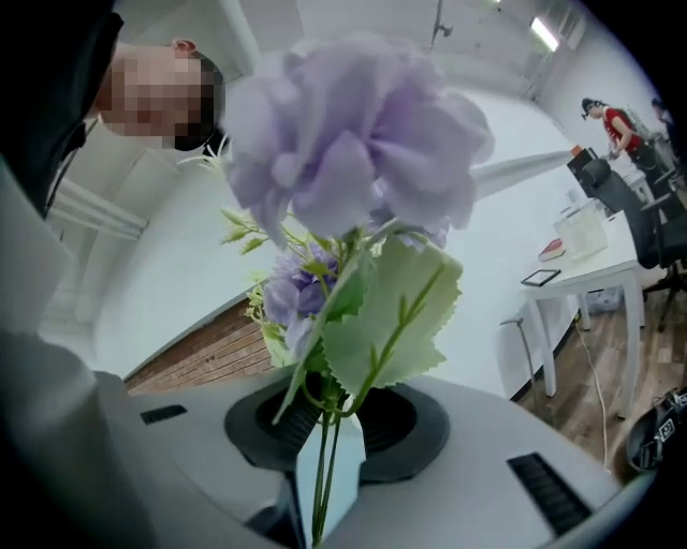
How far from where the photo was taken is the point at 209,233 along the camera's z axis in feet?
2.907

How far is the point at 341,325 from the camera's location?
0.211ft

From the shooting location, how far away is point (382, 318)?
2.46 inches

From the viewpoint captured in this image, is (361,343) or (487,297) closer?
(361,343)

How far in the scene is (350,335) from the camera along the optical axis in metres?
0.064

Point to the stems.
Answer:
[322,457]

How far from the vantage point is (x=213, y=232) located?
884 millimetres

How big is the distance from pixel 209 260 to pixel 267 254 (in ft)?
1.433

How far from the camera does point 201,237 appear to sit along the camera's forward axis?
89.2 centimetres

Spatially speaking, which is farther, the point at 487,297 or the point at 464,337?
the point at 487,297

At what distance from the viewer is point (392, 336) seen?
6.2 cm

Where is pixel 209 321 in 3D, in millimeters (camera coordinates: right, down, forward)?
(-902, 279, 920)

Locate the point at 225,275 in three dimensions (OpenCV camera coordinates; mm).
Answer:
(-659, -32, 815)

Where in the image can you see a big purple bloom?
[348, 138]

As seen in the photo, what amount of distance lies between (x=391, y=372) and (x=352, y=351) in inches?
0.81

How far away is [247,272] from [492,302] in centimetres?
130.5

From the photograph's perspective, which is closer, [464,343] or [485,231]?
[464,343]

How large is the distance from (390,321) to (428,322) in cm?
1.7

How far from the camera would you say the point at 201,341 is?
2.971 feet
